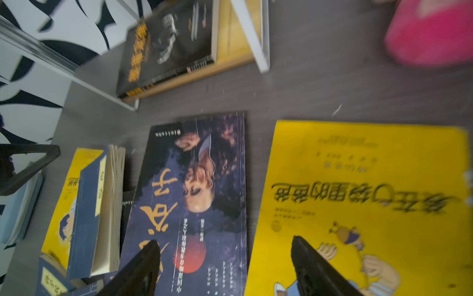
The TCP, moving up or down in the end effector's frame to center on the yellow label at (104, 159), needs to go 0.059 metres down.
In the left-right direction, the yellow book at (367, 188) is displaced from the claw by 0.122 metres right.
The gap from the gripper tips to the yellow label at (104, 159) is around 0.293 metres.
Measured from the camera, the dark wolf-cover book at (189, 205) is 0.211 metres away.
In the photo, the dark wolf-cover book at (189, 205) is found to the left of the gripper.
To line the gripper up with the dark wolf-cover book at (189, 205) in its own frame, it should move 0.044 metres left and 0.066 metres down.
